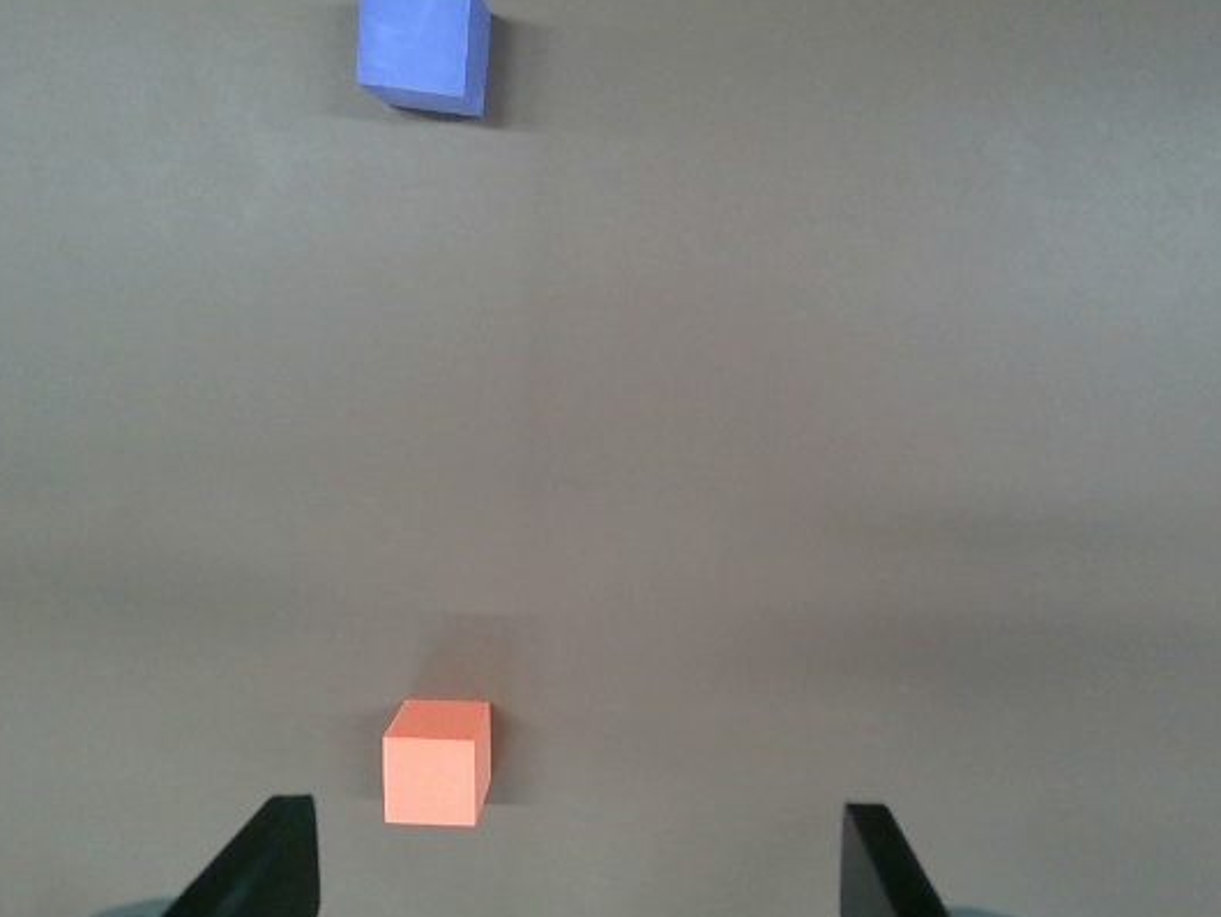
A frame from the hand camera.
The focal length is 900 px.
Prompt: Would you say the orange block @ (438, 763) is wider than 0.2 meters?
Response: No

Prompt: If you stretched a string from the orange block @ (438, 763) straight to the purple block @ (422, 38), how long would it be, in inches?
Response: As the crow flies, the orange block @ (438, 763) to the purple block @ (422, 38) is 17 inches.

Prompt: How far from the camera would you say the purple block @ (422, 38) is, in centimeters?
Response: In this image, the depth of the purple block @ (422, 38) is roughly 48 centimeters.

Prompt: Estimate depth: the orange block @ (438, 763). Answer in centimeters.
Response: The camera is separated from the orange block @ (438, 763) by 58 centimeters.

